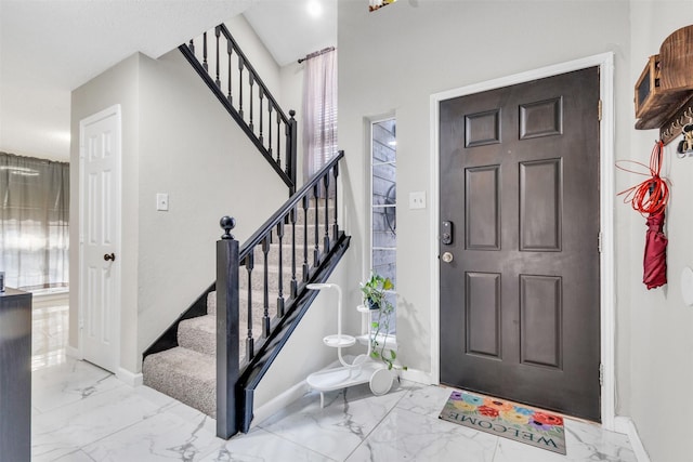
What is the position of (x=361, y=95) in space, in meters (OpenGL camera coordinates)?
(0.11, 1.05, -2.62)

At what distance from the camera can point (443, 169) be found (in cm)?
226

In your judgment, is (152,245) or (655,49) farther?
(152,245)

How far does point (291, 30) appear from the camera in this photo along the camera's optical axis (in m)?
4.05

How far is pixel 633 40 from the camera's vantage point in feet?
5.60

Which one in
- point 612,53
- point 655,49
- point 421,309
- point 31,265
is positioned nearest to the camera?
point 655,49

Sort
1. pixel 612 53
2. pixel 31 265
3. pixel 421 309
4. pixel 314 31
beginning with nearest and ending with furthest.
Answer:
pixel 612 53, pixel 421 309, pixel 314 31, pixel 31 265

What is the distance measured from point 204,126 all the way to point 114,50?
0.74 m

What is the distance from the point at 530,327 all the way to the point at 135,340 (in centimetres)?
260

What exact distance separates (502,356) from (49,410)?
273 centimetres

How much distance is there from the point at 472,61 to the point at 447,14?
39 centimetres

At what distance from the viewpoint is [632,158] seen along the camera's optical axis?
1.72 m

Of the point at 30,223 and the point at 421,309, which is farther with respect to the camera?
the point at 30,223

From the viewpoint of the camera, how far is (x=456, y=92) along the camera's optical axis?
220cm

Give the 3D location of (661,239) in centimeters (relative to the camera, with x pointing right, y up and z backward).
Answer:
(121, -3, -130)

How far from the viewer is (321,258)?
2449mm

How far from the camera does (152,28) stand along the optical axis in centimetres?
213

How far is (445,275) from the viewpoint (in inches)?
88.7

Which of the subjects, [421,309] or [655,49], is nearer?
[655,49]

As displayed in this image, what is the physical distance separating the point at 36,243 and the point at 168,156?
4777 mm

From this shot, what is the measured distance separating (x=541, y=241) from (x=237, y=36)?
12.5 feet

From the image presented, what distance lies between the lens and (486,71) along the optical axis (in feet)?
6.95

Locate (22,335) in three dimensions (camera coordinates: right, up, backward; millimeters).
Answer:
(-1245, -403, -1295)
